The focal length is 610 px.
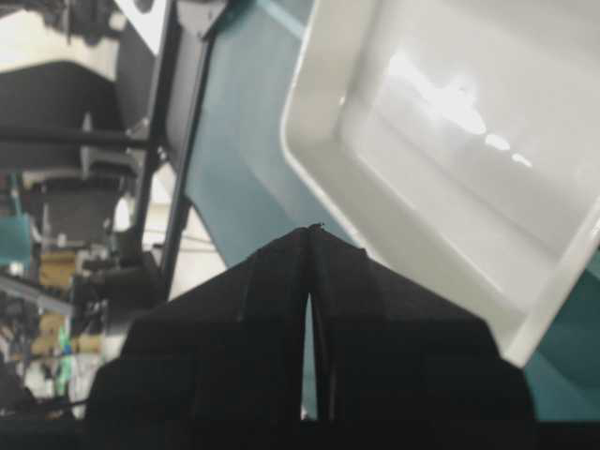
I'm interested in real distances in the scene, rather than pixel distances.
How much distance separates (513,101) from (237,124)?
1.220 ft

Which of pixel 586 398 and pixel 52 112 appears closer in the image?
pixel 586 398

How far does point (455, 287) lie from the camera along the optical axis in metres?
0.362

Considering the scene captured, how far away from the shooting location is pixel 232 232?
0.675 m

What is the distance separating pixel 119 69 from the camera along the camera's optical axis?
6.782 ft

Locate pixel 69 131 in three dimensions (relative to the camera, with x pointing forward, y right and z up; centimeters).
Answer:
(90.0, -33.5, 15.1)

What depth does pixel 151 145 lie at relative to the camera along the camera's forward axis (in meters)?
0.923

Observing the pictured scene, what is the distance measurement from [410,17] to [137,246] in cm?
65.3

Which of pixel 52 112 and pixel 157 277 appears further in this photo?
pixel 52 112

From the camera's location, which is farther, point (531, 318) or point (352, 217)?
point (352, 217)

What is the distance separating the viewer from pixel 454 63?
0.374 m

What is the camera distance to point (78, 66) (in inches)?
81.94

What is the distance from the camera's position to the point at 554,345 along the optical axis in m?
0.314

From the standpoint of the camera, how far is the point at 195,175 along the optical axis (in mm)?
772

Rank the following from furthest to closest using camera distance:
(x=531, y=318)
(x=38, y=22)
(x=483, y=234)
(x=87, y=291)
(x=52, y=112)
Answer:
(x=38, y=22), (x=52, y=112), (x=87, y=291), (x=483, y=234), (x=531, y=318)

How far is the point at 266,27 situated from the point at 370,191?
0.806ft

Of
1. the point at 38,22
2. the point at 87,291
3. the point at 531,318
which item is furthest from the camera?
the point at 38,22

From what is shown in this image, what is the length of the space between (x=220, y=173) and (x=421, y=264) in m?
0.371

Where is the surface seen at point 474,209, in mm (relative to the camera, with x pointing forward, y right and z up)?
(361, 106, 14)

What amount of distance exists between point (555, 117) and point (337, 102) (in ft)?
0.660

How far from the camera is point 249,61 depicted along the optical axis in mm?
625

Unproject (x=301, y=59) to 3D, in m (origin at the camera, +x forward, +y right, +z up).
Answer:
(0.460, 0.004, 0.131)

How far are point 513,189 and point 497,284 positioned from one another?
0.179 ft
